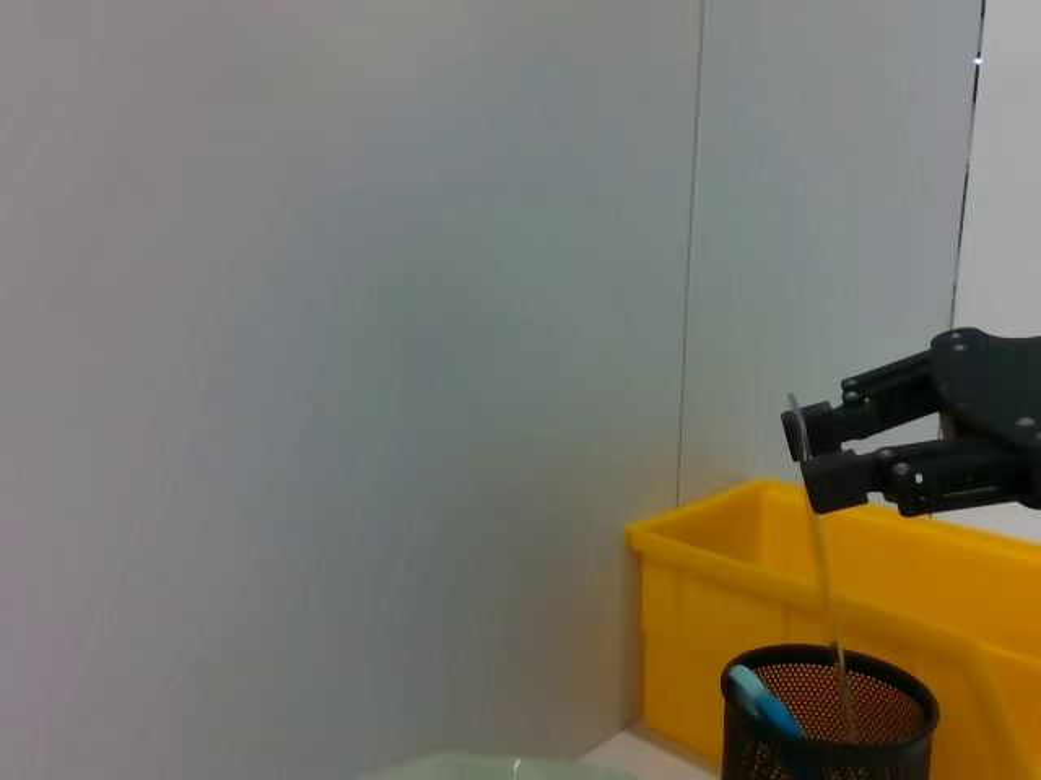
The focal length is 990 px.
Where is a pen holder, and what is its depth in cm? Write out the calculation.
Location: (895, 707)
Endpoints: (724, 712), (937, 712)
Apparent size = 937 - 724 = 213 px
Physical size ≈ 8.0 cm
Distance from the camera = focal length · physical size / apparent size = 990 · 8.0 / 213 = 37.2 cm
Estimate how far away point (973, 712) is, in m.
0.415
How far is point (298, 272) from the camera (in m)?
0.358
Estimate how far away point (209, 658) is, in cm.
35.7
